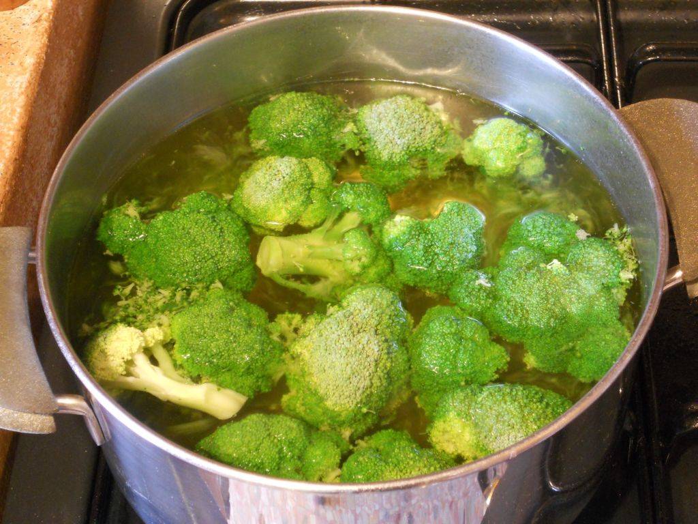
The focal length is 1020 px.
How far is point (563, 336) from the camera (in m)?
0.490
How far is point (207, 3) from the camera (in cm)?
61.6
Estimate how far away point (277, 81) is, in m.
0.570
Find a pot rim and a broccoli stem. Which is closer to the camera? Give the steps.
Pot rim: pixel (373, 485), depth ≈ 38.1 cm
Broccoli stem: pixel (178, 386), depth ≈ 47.3 cm
Compare the depths: 38.1 < 47.3
Answer: pot rim
